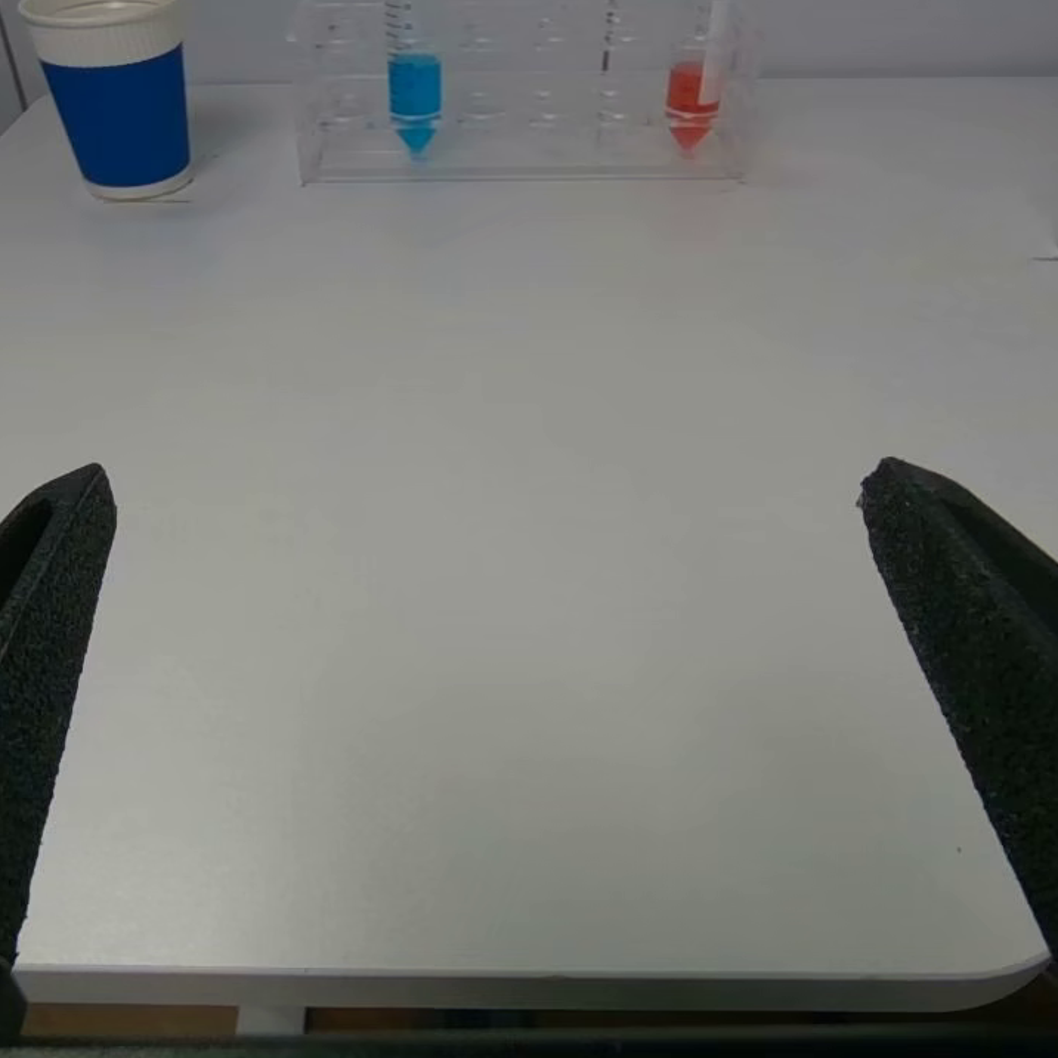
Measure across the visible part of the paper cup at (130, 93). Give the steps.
True size ≈ 6.5 cm
Edge pixels: (53, 98), (185, 91)
Size in the image = √((185 − 53)² + (98 − 91)²) = 132 px
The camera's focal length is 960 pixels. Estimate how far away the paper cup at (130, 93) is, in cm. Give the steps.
Distance from the camera = focal length × true size / size in the image = 960 × 6.5 / 132 = 47.3 cm
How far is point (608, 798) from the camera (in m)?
0.233
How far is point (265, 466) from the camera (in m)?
0.333
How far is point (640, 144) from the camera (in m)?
0.523
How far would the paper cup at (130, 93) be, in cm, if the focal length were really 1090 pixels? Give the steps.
Distance from the camera = focal length × true size / size in the image = 1090 × 6.5 / 132 = 53.7 cm
